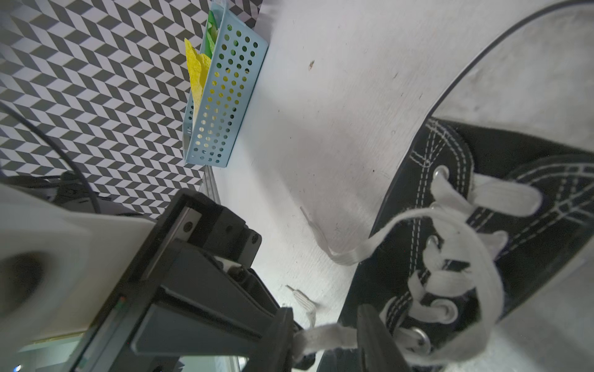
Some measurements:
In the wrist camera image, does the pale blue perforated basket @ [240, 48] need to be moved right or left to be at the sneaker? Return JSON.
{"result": "right"}

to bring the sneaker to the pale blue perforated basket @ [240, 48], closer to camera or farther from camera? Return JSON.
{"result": "farther"}

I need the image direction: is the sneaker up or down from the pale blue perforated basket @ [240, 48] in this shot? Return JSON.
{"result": "down"}

